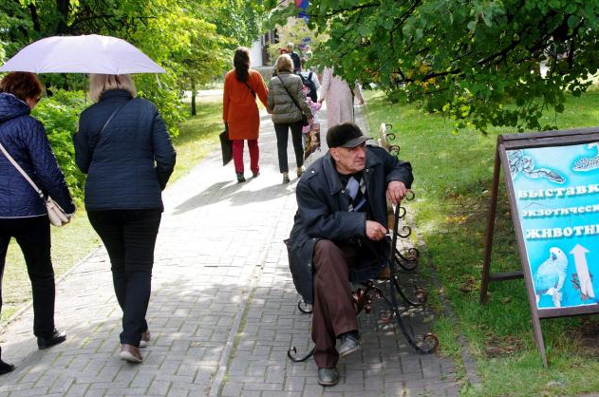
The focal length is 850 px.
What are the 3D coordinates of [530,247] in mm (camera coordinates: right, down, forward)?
(1415, 300, 5219)

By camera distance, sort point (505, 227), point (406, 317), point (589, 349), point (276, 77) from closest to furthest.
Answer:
1. point (589, 349)
2. point (406, 317)
3. point (505, 227)
4. point (276, 77)

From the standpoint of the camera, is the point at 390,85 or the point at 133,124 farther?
the point at 390,85

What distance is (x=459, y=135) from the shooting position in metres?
15.6

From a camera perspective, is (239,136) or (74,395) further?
(239,136)

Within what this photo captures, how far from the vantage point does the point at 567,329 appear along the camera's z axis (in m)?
5.48

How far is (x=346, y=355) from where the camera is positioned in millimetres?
5432

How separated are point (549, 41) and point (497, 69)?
0.67 m

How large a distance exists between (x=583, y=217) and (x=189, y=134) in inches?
694

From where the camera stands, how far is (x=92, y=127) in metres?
5.47

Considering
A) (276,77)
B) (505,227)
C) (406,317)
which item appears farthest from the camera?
(276,77)

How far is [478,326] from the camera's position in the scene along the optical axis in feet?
18.7

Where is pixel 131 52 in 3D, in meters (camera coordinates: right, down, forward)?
(-1.10, -0.96, 5.62)

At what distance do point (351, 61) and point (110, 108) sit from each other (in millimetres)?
2110

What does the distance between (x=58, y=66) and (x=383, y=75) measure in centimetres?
249

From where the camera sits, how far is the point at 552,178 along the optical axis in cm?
533

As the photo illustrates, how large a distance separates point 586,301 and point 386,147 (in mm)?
3715

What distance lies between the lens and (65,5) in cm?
1568

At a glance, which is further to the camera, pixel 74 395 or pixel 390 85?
pixel 390 85

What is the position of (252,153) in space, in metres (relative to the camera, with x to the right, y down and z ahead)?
(-0.72, -0.68, 12.90)

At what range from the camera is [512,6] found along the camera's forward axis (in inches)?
242

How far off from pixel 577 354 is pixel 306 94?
27.2 ft

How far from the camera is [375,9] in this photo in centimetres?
625
